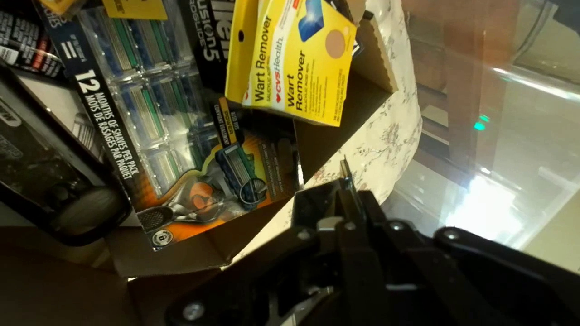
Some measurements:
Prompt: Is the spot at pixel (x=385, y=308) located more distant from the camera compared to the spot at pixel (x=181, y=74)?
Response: no

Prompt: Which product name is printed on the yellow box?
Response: The box is labelled Wart Remover.

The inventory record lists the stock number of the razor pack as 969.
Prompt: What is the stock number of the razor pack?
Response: 969

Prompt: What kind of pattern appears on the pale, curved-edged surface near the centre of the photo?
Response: A floral pattern

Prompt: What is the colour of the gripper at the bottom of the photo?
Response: Black

